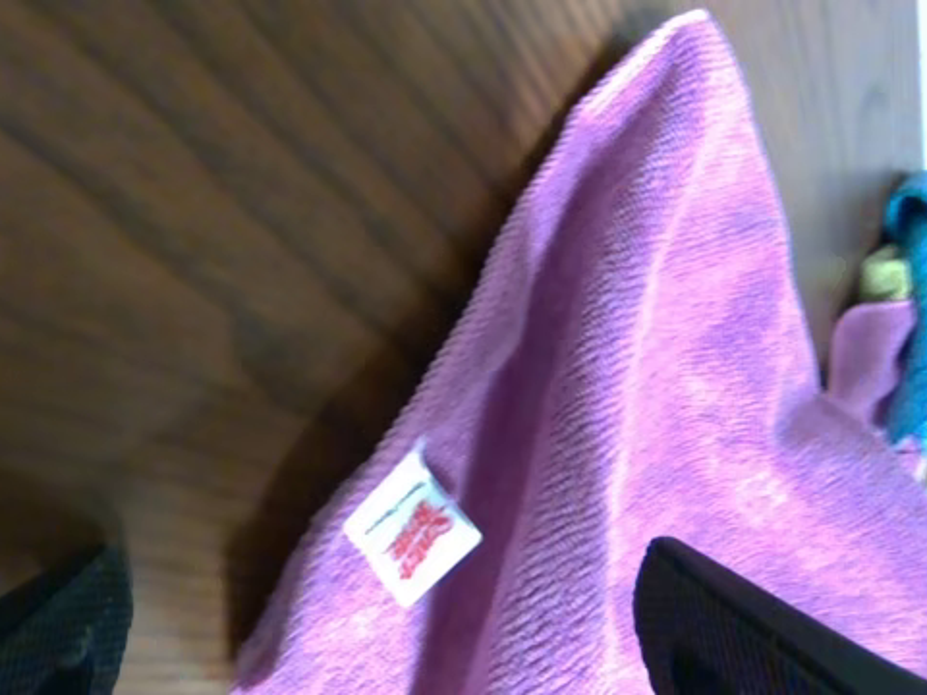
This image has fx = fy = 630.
**Question:** which way do i move the gripper sideways to get away from the purple cloth at <620, 408>?
**Answer:** left

**Question:** With the small white tag as the goal, is the required motion of the purple cloth at <620, 408> to the left or to the right in the image?
**Answer:** left

**Question:** Direction in the image for moving the purple cloth at <620, 408> to the small white tag? Answer up or down.
**Answer:** down

